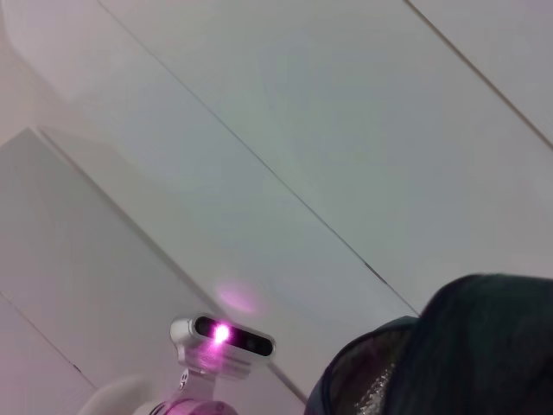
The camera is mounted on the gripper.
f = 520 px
Operator: Is the distance from the camera to the spot at pixel x=253, y=92 smaller than the distance from the camera to the spot at pixel x=136, y=303?
Robot: yes
Operator: Of the spot at pixel x=332, y=271 and the spot at pixel x=33, y=220, which one is farther from the camera?
Robot: the spot at pixel x=33, y=220
Operator: depth from camera for the spot at pixel x=124, y=263
I need it in metres.
Robot: 1.4 metres
Operator: farther from camera: the spot at pixel x=79, y=41 or the spot at pixel x=92, y=354?
Robot: the spot at pixel x=92, y=354
